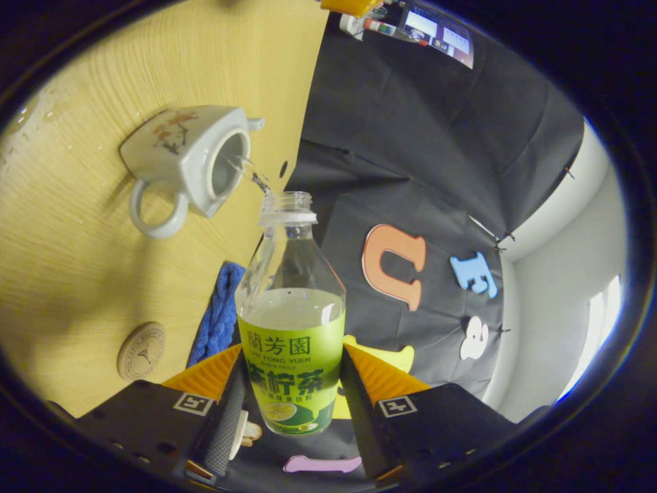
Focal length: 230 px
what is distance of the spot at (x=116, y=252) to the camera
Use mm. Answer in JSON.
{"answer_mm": 104}

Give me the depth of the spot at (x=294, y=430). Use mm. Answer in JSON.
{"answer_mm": 98}

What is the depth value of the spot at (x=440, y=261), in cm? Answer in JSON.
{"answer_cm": 74.0}

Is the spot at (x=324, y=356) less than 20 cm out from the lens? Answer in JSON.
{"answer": true}

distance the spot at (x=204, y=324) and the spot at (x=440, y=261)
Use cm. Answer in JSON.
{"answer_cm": 74.8}

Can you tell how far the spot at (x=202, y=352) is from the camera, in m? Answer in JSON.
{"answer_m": 0.285}

